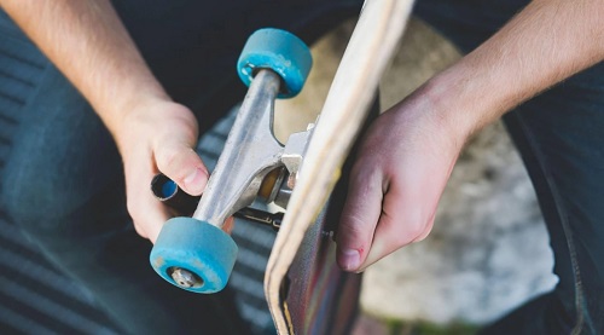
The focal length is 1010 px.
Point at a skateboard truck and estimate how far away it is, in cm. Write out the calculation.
Position in the image: (239, 169)
Edges: (184, 288), (297, 39)
Span in the image = sqrt((297 - 184)**2 + (288 - 39)**2) = 273 px
Real span ~ 18.5 cm
Depth = focal length * real span / span in the image = 1010 * 18.5 / 273 = 68.4 cm
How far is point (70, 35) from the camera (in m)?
0.86
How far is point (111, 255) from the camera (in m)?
0.93
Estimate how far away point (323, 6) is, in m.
0.93
